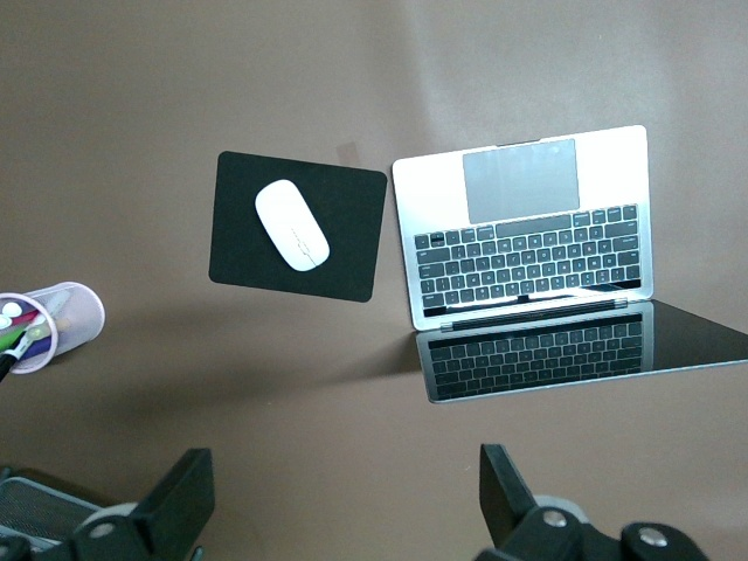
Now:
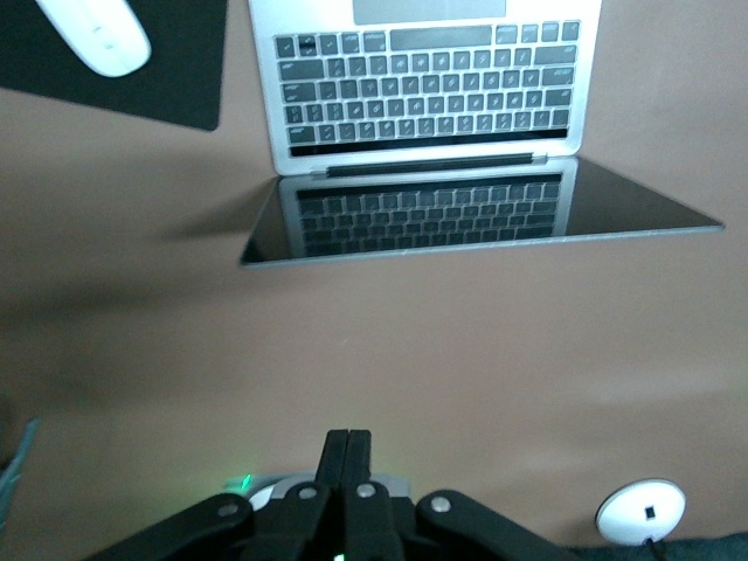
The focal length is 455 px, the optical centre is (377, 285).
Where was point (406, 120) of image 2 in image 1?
[511, 284]
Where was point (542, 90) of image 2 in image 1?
[615, 253]
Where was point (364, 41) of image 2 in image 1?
[477, 233]
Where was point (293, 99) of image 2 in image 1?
[427, 276]
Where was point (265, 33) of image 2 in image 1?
[409, 234]
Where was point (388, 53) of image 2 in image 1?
[496, 239]
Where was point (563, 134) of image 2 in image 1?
[638, 284]
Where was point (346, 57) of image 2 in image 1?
[465, 245]
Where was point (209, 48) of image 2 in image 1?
[369, 247]
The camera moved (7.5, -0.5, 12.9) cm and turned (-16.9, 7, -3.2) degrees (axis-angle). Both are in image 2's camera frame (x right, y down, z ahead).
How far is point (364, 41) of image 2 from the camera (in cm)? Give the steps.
Match in image 1: (477, 233)
Lens distortion: small
Without the rotation = (477, 233) rotated by (16.9, -7, 3.2) degrees = (432, 95)
Parallax in x = 432 - 364 = 68 px
Pixels from centre = 432 - 377 = 55 px
Depth = (focal length * move right - pixels from centre * move ahead) / parallax = (455 * 7.5 - 55 * 12.9) / 68 = (3412.5 - 709.5) / 68 = 2703 / 68 = 39.8 cm
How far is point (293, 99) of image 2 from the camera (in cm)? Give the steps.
Match in image 1: (427, 276)
Lens distortion: small
Without the rotation = (427, 276) rotated by (16.9, -7, 3.2) degrees = (376, 139)
Parallax in x = 376 - 293 = 83 px
Pixels from centre = 376 - 377 = -1 px
Depth = (focal length * move right - pixels from centre * move ahead) / parallax = (455 * 7.5 - (-1) * 12.9) / 83 = (3412.5 - (-12.9)) / 83 = 3425.4 / 83 = 41.3 cm
